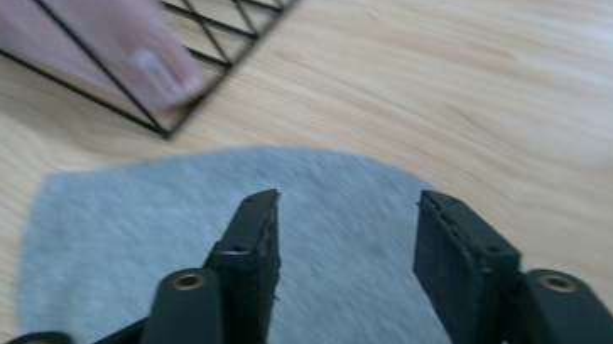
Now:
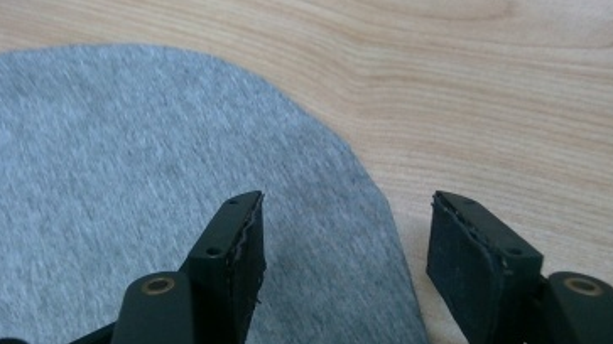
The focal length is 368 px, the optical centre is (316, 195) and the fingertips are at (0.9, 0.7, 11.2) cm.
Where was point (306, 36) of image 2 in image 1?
[459, 159]
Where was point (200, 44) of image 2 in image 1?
[389, 158]
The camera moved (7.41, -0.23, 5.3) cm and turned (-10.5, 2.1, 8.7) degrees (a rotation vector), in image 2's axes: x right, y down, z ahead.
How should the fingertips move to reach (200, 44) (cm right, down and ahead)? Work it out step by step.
In image 1: (389, 158)
Lens distortion: small
Corrected for the turn = (389, 158) rotated by (10.5, -2.1, -8.7) degrees = (366, 78)
Parallax in x = 366 − 200 = 166 px
Pixels from centre = 366 − 316 = 50 px
Depth = (focal length × move right − pixels from centre × move ahead) / parallax = (368 × 7.41 − 50 × 5.3) / 166 = (2726.88 − 265) / 166 = 2461.88 / 166 = 14.8 cm
Right of the camera = (x − centre x) × depth / focal length = (200 − 316) × 14.8 / 368 = -4.7 cm
Down from the camera = (y − centre y) × depth / focal length = (44 − 195) × 14.8 / 368 = -6.1 cm
Offset = (right, down, depth) − fingertips = (-4.7, -6.1, 14.8) − (0.9, 0.7, 11.2) = (-5.6, -6.8, 3.6) cm
Would the fingertips close on that exact spot? no
